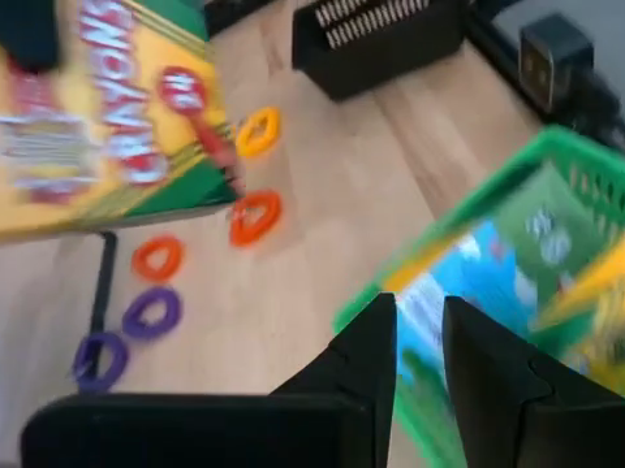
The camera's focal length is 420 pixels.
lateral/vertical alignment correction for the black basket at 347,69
Left by 35 millimeters / up by 68 millimeters.
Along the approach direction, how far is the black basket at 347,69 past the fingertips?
293 millimeters.
